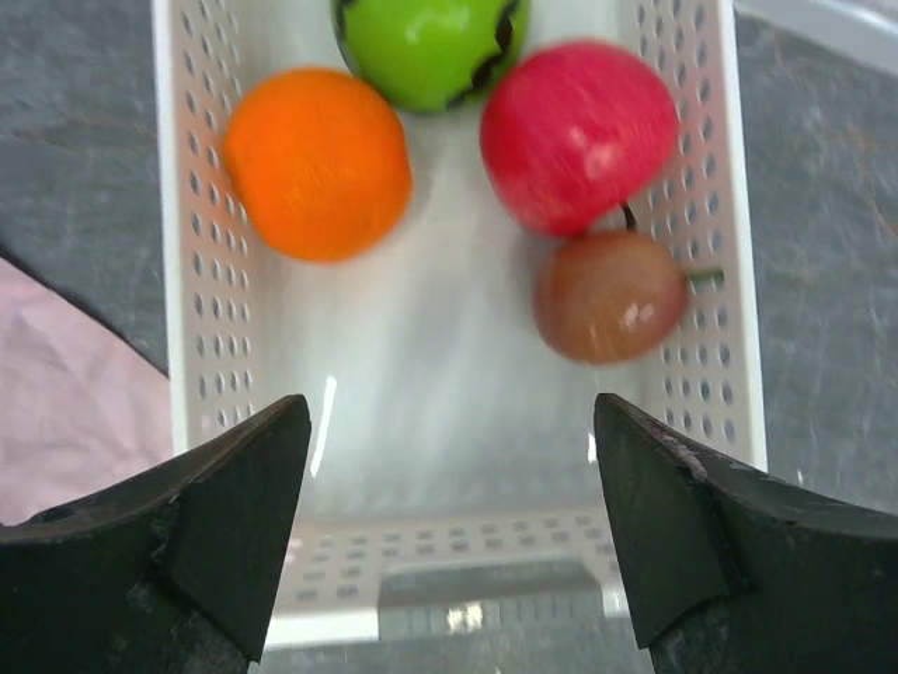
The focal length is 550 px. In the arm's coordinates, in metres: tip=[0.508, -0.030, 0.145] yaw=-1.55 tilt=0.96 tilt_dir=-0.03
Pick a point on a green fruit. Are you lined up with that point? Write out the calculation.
Green fruit: pixel (431, 55)
Spot straight below the gripper: (431, 394)
Offset right in the image ≈ -0.002 m
Offset up in the image ≈ 0.130 m
Image right, in the arm's axes = (cos(yaw), sin(yaw)) = (cos(-1.55), sin(-1.55)) = (0.021, -1.000)
Image up, in the arm's axes = (-sin(yaw), cos(yaw)) = (1.000, 0.021)
Move = offset right · image right + offset up · image up = -0.002 · (0.021, -1.000) + 0.130 · (1.000, 0.021) = (0.130, 0.005) m
Target = tip + move = (0.508, -0.030) + (0.130, 0.005) = (0.638, -0.025) m
Distance to move = √(0.130² + 0.005²) = 0.130 m
Lined up (within 0.02 m)? 0.130 ≥ 0.02, so no
